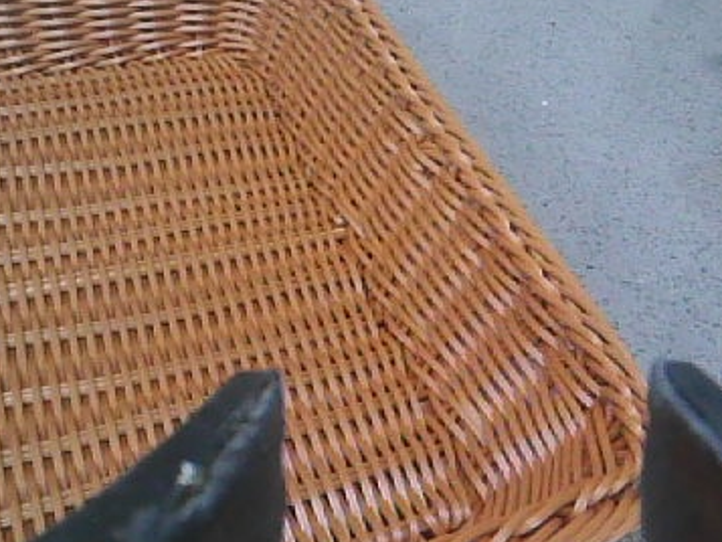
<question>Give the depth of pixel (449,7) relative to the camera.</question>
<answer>about 55.1 centimetres</answer>
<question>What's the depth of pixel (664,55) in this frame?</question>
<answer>about 53.9 centimetres</answer>
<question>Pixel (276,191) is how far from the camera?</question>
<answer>about 39.2 centimetres</answer>
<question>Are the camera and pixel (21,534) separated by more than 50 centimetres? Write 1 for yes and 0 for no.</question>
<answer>0</answer>
